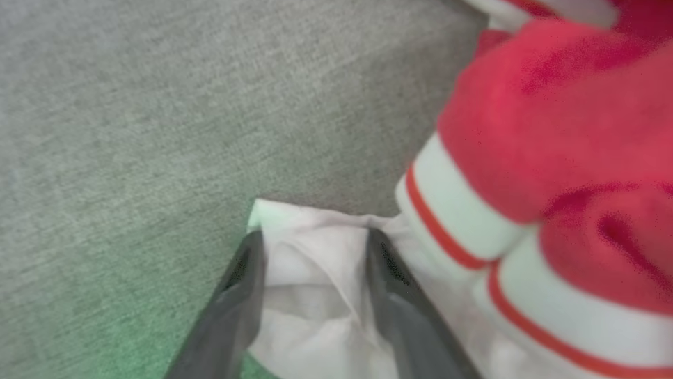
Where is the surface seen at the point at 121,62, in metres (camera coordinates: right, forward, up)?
(-0.056, 0.084, 0.033)

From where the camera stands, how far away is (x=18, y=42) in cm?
7.9

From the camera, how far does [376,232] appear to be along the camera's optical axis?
0.093 m

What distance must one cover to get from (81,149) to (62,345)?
0.052 meters

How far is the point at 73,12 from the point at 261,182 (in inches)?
2.56

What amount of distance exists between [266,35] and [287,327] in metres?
0.079

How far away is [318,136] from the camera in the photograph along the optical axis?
3.58 inches

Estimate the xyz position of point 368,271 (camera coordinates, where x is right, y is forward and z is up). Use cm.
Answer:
(0.8, 9.1, -2.2)

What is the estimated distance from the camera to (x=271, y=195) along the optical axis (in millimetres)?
90

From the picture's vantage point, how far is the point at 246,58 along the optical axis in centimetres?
8.8

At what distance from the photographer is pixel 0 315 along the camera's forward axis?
81mm

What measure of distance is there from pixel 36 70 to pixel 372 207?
0.094m

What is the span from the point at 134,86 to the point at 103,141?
0.054 feet

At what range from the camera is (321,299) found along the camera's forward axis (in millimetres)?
95

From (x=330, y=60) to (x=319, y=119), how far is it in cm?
1.6

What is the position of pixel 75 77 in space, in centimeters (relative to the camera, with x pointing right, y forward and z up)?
(-6.7, 8.2, 2.9)

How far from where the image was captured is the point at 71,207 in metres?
0.084

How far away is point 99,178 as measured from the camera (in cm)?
8.5
